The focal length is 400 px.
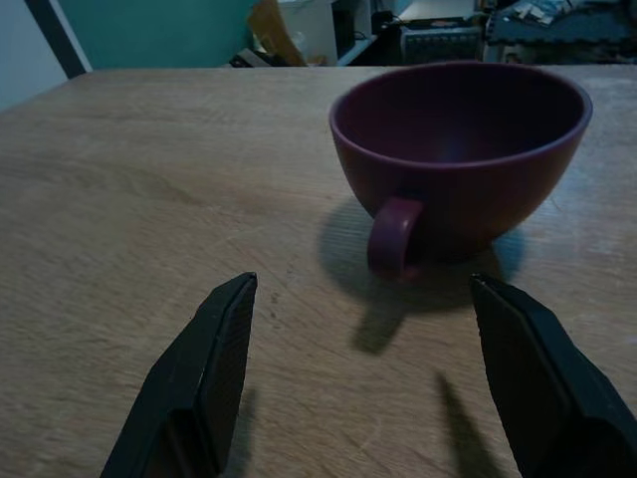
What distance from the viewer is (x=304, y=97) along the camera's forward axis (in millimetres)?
355

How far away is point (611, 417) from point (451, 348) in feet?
0.274

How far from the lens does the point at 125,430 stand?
0.213 feet

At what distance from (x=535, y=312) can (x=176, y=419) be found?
72 mm

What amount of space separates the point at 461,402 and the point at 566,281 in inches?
2.77

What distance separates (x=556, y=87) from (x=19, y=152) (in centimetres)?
40.3

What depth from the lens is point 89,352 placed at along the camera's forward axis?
16.7cm

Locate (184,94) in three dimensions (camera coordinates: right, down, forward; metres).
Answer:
(-0.137, -0.142, 0.414)

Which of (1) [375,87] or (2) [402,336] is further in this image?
(1) [375,87]

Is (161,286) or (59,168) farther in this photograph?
(59,168)

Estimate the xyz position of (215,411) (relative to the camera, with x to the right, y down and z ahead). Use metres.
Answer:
(-0.019, 0.032, 0.073)

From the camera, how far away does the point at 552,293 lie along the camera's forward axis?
0.158m

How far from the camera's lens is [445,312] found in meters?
0.159

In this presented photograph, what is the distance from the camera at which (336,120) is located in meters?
0.175

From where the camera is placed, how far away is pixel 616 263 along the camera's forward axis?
0.545 ft

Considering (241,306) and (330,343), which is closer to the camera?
(241,306)

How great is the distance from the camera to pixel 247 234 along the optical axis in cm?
21.3

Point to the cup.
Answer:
(457, 150)
